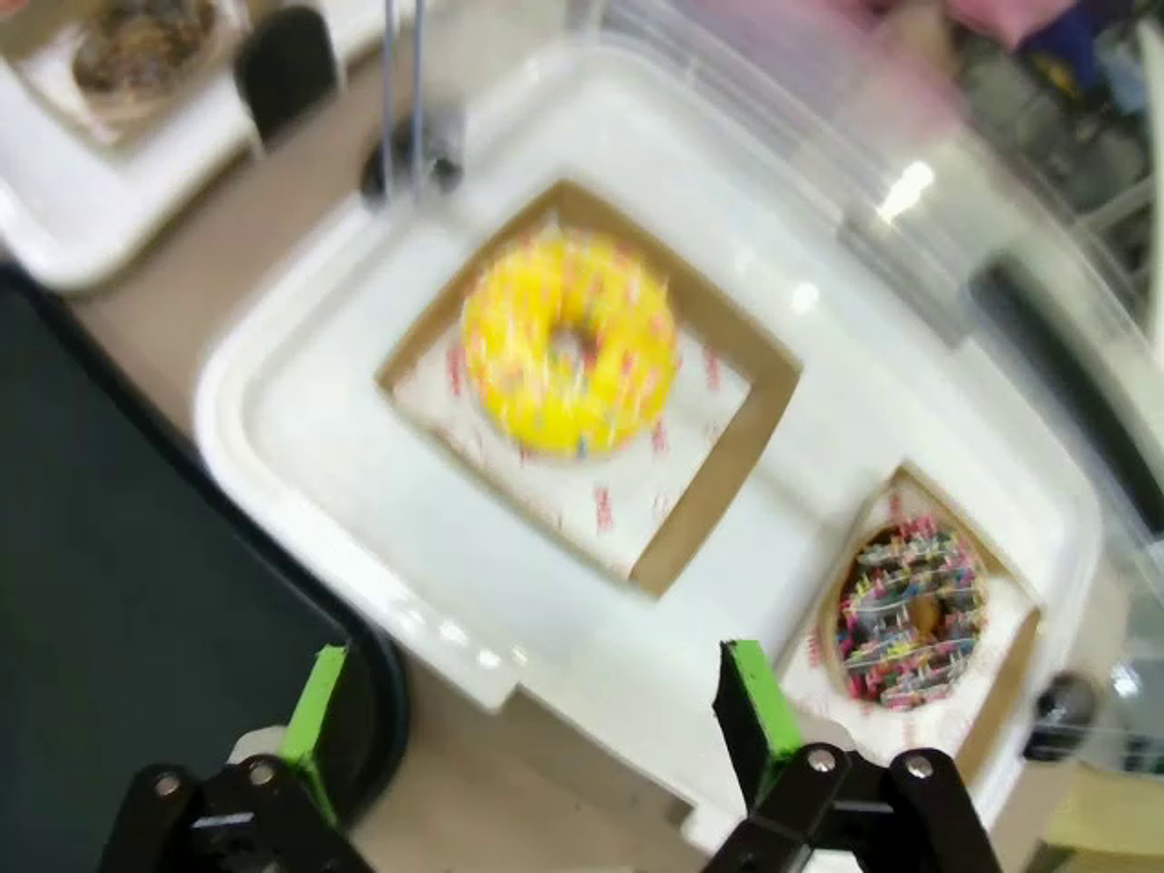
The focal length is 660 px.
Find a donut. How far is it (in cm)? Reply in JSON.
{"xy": [568, 322], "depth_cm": 27.1}
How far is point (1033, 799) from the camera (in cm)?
31.6
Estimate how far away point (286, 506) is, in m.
0.241
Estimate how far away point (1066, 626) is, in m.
0.316
